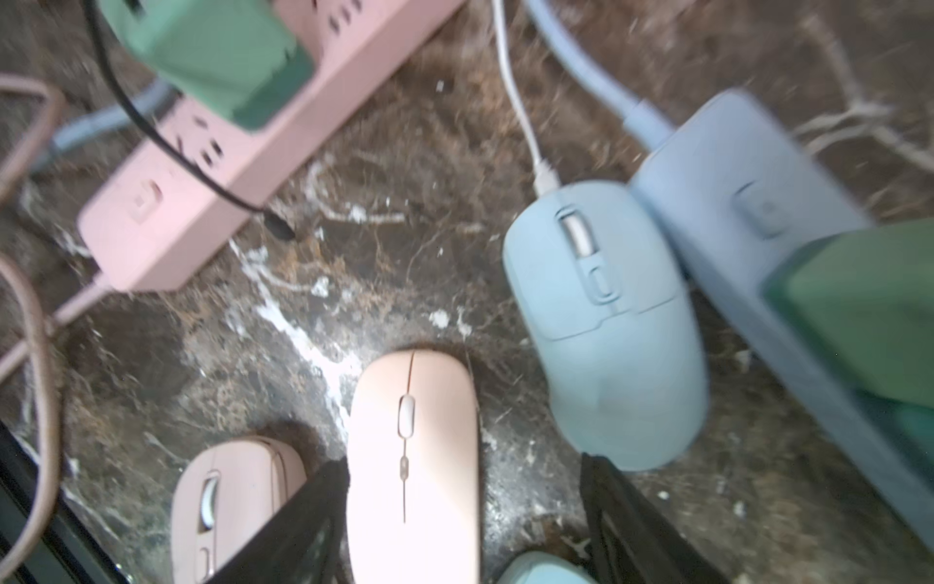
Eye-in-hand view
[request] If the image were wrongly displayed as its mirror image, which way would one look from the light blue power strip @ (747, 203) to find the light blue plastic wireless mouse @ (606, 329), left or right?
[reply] Right
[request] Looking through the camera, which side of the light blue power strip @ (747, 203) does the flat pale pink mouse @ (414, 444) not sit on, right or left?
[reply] Right
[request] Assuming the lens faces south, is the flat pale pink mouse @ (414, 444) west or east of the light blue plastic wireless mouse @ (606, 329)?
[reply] East
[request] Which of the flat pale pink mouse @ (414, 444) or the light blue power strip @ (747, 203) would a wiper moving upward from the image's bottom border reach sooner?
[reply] The flat pale pink mouse
